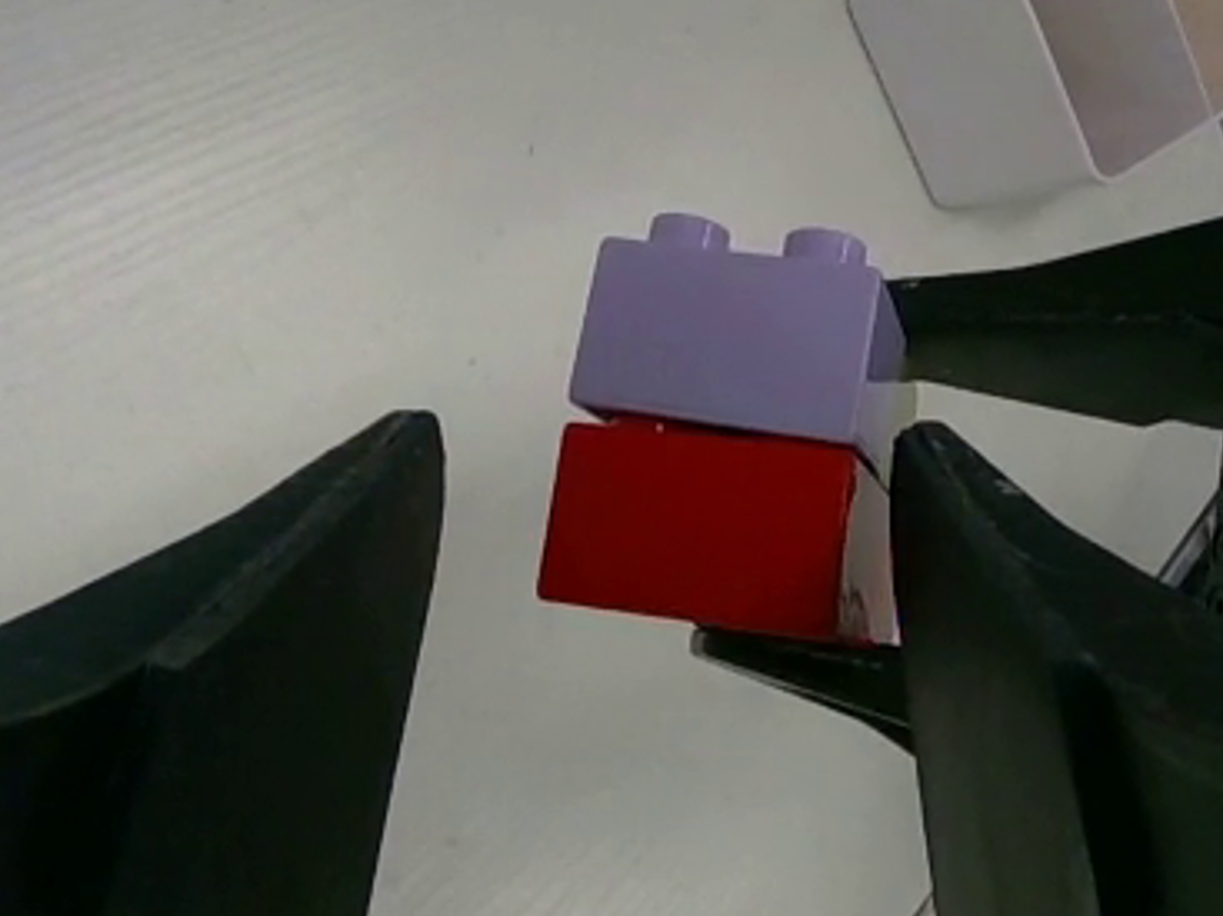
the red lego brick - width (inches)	0.7
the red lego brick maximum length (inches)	1.2
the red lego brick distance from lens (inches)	5.2
